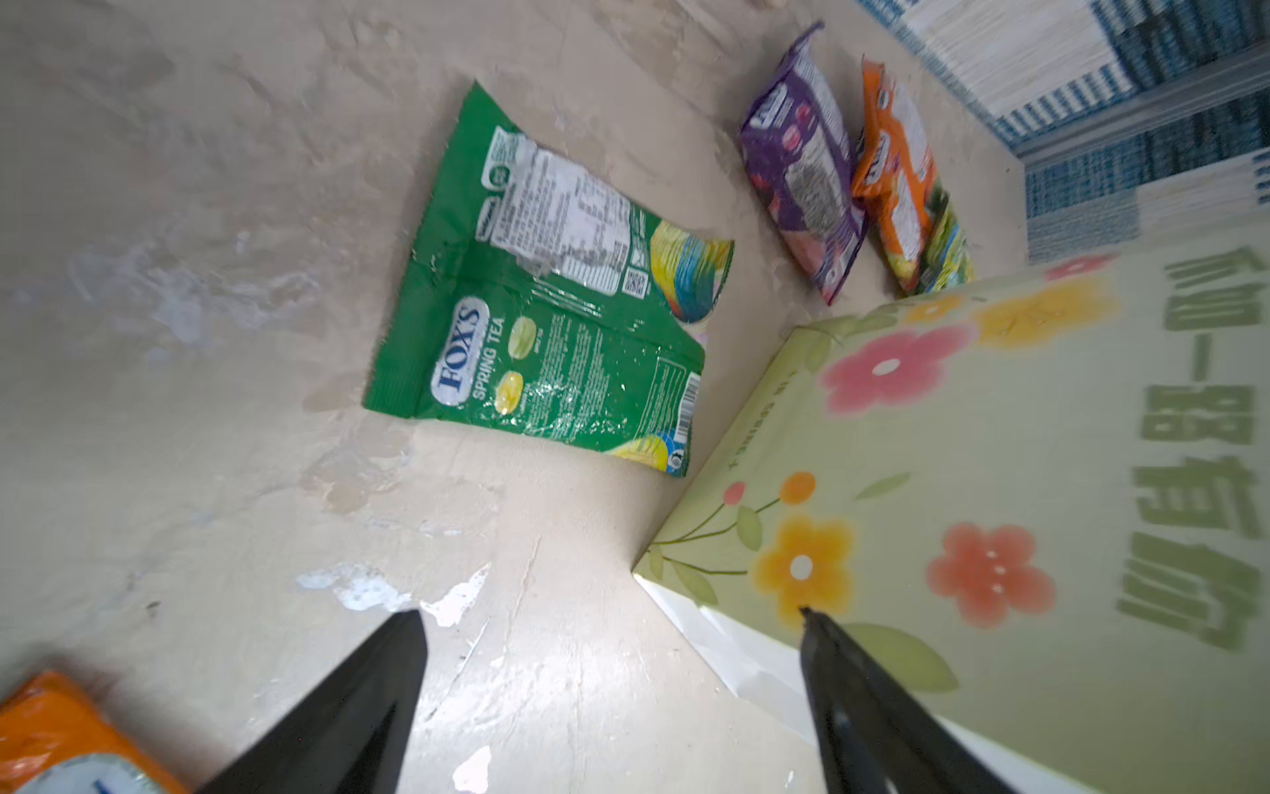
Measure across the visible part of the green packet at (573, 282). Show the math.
Real size ≈ 14.9 cm
Opposite edges: (414, 244), (706, 314)
Size in the image = √((706 − 414)² + (314 − 244)²) = 300 px
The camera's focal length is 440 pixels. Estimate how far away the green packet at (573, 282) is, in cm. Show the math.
Depth = focal length × real size ÷ size in the image = 440 × 14.9 ÷ 300 = 21.9 cm
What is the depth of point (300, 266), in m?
0.173
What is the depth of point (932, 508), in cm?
15.7
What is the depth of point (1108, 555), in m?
0.118
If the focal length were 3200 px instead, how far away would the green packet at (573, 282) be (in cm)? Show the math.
Depth = focal length × real size ÷ size in the image = 3200 × 14.9 ÷ 300 = 158.9 cm
